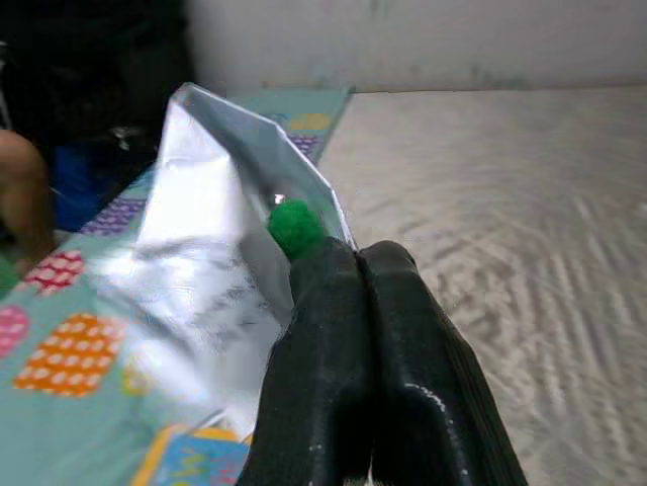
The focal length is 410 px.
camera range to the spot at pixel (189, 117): 11.3 cm
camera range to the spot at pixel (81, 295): 70.6 cm
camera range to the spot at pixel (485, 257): 66.8 cm
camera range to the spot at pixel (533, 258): 65.3 cm
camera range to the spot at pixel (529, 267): 63.8 cm
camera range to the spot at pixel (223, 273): 9.7 cm
